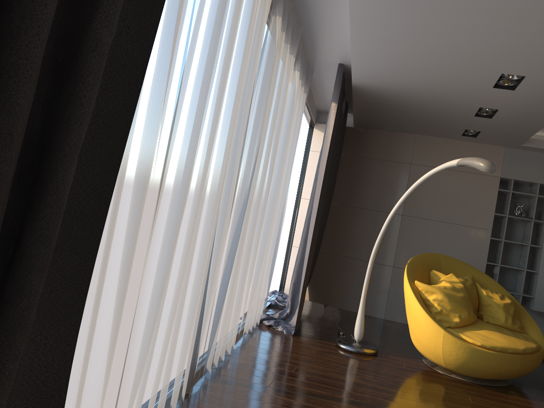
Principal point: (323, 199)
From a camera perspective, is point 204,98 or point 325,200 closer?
point 204,98

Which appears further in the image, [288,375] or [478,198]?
[478,198]

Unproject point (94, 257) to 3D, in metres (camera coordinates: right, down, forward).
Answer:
(-0.52, 0.13, 1.06)

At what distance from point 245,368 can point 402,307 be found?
10.7ft

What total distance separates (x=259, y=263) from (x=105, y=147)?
3.05 meters

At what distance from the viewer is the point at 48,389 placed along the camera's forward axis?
39.6 inches

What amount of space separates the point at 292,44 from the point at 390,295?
12.0 ft

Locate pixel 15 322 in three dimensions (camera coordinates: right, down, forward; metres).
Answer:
(-0.55, 0.22, 0.84)

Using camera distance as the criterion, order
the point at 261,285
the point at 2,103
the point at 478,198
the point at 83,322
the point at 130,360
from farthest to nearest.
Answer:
the point at 478,198 → the point at 261,285 → the point at 130,360 → the point at 83,322 → the point at 2,103

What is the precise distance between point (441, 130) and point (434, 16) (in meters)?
3.04

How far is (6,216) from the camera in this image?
89 cm

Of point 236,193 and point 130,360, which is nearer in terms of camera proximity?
point 130,360

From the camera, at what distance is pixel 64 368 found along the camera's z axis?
40.4 inches

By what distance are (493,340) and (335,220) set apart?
303 centimetres

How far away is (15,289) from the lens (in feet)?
2.75

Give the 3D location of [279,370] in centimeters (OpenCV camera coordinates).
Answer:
(-32, 123, 338)

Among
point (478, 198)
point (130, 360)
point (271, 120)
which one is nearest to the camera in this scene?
point (130, 360)

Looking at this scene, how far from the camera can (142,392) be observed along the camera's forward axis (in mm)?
1935

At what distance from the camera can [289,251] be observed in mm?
6765

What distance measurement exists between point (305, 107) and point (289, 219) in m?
1.48

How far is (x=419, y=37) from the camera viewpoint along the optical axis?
10.8 ft

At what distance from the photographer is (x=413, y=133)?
625cm

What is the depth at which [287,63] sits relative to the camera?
12.3 feet
